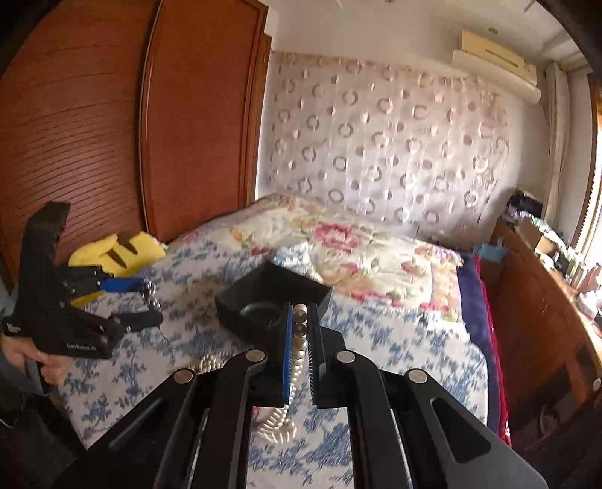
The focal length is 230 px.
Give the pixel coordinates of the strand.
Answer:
[299, 339]

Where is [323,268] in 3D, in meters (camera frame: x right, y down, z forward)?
(0.098, 0.060, 0.971)

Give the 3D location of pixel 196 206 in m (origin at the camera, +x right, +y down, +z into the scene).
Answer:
(-0.550, -0.250, 1.130)

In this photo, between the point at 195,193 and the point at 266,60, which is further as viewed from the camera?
the point at 266,60

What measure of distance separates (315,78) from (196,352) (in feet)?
7.571

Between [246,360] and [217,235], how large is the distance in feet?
3.198

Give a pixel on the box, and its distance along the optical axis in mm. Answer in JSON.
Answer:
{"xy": [271, 297], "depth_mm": 385}

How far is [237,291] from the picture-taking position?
347 mm

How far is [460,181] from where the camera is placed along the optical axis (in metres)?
1.585

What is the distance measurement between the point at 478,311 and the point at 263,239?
1089 millimetres

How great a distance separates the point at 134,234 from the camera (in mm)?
633

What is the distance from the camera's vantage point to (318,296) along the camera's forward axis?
1.196 ft

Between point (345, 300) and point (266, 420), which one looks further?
point (345, 300)

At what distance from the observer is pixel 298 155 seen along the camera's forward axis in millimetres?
2146

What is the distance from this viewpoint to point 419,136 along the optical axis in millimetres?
1601

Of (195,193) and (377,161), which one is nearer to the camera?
(195,193)

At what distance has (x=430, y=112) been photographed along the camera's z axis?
145.8 centimetres

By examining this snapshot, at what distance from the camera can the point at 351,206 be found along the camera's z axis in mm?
2156

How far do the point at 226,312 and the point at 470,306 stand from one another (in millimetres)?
1045
